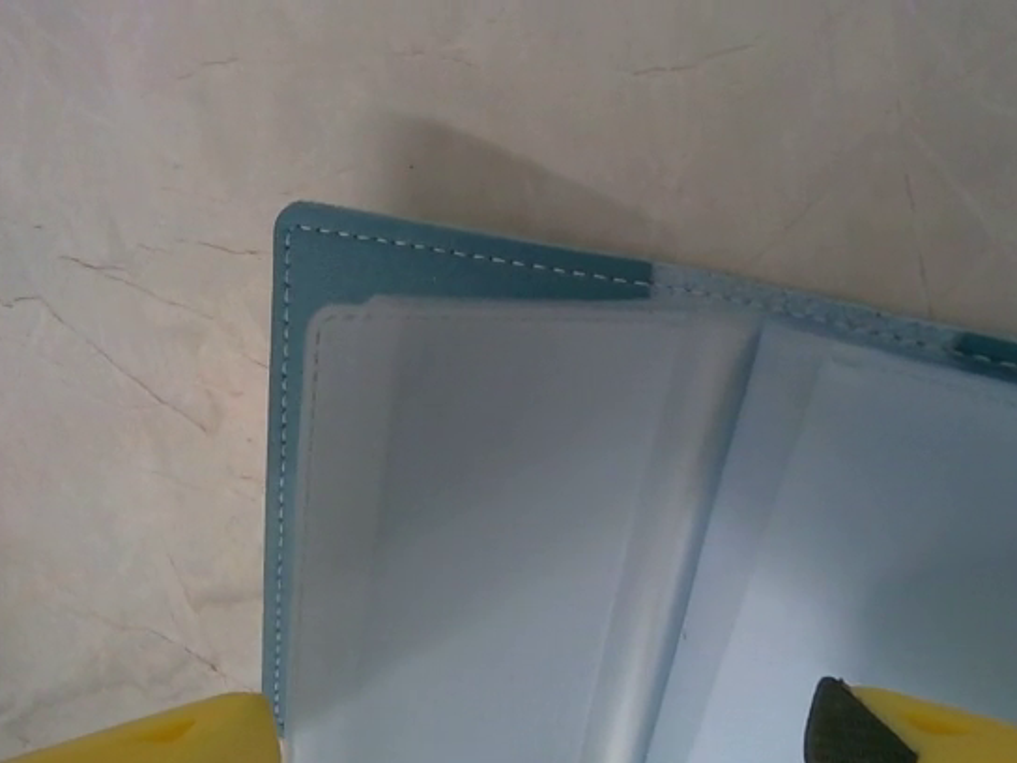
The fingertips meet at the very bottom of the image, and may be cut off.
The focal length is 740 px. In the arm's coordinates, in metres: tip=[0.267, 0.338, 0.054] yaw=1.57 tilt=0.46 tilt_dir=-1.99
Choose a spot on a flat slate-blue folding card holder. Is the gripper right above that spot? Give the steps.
Flat slate-blue folding card holder: at (328, 244)
Spot straight below the gripper: (615, 628)
Offset right in the picture ~ -0.045 m
Offset up in the picture ~ 0.060 m
Picture right, in the arm's axes = (cos(yaw), sin(yaw)) = (cos(1.57), sin(1.57)) = (0.001, 1.000)
Picture up, in the arm's axes = (-sin(yaw), cos(yaw)) = (-1.000, 0.001)
Move = offset right * picture right + offset up * picture up = -0.045 * (0.001, 1.000) + 0.060 * (-1.000, 0.001) = (-0.060, -0.045) m
New position = tip + move = (0.267, 0.338) + (-0.060, -0.045) = (0.207, 0.293) m
Length of the move = sqrt((-0.060)**2 + (-0.045)**2) = 0.075 m
Lined up (within 0.02 m)? 0.075 >= 0.02, so no
